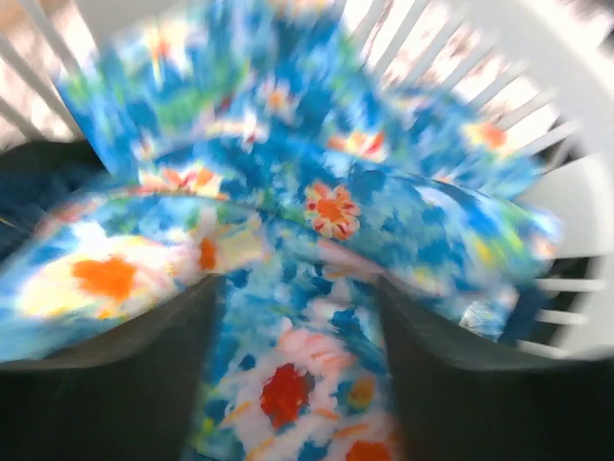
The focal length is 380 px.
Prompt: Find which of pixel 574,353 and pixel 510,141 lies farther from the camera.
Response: Of pixel 574,353 and pixel 510,141, the one farther from the camera is pixel 510,141.

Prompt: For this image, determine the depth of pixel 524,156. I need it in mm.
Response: Pixel 524,156 has a depth from the camera of 228mm.

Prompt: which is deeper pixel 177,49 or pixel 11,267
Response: Of the pair pixel 177,49 and pixel 11,267, the one farther out is pixel 177,49.

